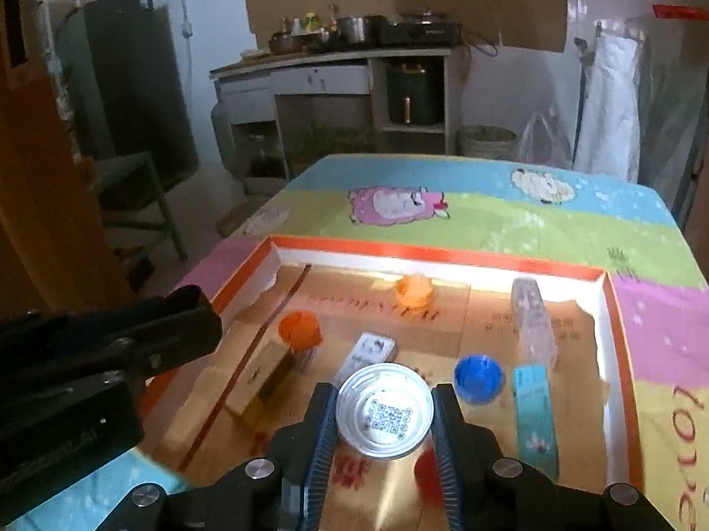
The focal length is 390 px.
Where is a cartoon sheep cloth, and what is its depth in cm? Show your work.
Position in the image: (394, 203)
Opposite edges: (351, 206), (447, 206)
Size in the image = 447 - 351 = 96 px
Physical size: about 11.4 cm
Distance from the camera = focal length * physical size / size in the image = 390 * 11.4 / 96 = 46.3 cm
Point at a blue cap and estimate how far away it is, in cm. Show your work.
Position in the image: (479, 378)
Opposite edges: (453, 379), (505, 379)
Size in the image = 505 - 453 = 52 px
Physical size: about 3.2 cm
Distance from the camera = focal length * physical size / size in the image = 390 * 3.2 / 52 = 24.0 cm
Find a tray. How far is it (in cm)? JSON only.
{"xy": [613, 329], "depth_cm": 23.9}
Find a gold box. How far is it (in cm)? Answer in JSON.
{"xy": [268, 381], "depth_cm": 23.7}
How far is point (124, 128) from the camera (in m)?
1.946
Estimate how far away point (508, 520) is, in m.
0.066
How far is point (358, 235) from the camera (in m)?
0.401
